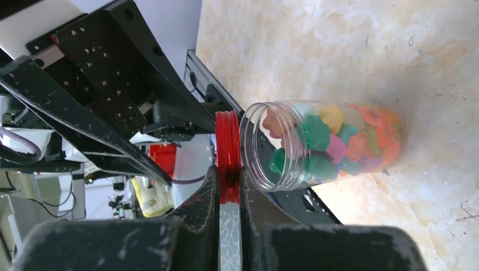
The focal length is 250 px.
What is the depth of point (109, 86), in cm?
20.1
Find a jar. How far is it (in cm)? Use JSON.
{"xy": [336, 141], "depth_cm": 15.9}
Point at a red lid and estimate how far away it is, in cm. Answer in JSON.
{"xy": [228, 151], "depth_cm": 13.8}
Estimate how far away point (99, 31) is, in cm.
18.4
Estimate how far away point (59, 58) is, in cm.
17.5
